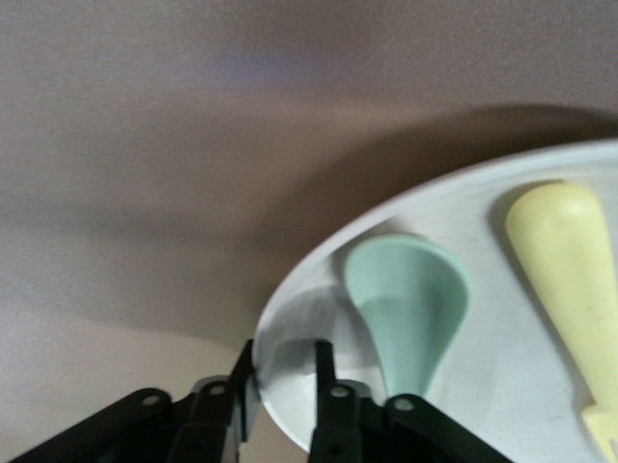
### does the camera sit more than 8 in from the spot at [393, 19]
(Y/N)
N.

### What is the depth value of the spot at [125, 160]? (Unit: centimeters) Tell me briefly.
Seen from the camera, the spot at [125, 160] lies at a depth of 11.5 cm.

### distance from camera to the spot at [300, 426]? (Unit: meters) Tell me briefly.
The camera is separated from the spot at [300, 426] by 0.151 m.

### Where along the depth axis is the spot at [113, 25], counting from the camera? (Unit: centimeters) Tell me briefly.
The depth of the spot at [113, 25] is 9.1 cm.

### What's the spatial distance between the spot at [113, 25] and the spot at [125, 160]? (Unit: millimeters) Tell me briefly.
The distance of the spot at [113, 25] from the spot at [125, 160] is about 38 mm.

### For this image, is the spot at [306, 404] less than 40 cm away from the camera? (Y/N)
Y.

